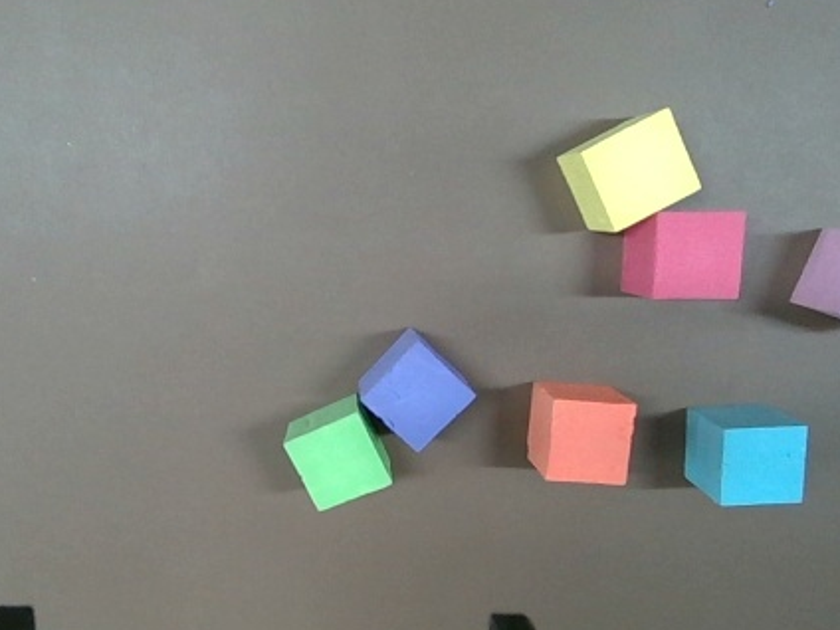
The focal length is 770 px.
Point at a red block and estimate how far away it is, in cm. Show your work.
Position in the image: (686, 256)
Opposite edges: (683, 212), (683, 298)
Size in pixels = 298 - 212 = 86 px
Actual size ≈ 5.8 cm
Depth = focal length * actual size / size in pixels = 770 * 5.8 / 86 = 51.9 cm
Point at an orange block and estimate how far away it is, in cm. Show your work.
Position in the image: (583, 432)
Opposite edges: (527, 429), (633, 438)
Size in pixels = sqrt((633 - 527)^2 + (438 - 429)^2) = 106 px
Actual size ≈ 7.8 cm
Depth = focal length * actual size / size in pixels = 770 * 7.8 / 106 = 56.7 cm
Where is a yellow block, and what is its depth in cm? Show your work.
Position in the image: (632, 169)
Opposite edges: (608, 131), (650, 214)
Size in pixels = sqrt((650 - 608)^2 + (214 - 131)^2) = 93 px
Actual size ≈ 6.3 cm
Depth = focal length * actual size / size in pixels = 770 * 6.3 / 93 = 52.2 cm
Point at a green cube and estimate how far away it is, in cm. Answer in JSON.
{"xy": [335, 452], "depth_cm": 55.9}
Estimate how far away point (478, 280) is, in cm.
59.1
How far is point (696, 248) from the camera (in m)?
0.523
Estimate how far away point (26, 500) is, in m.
0.637
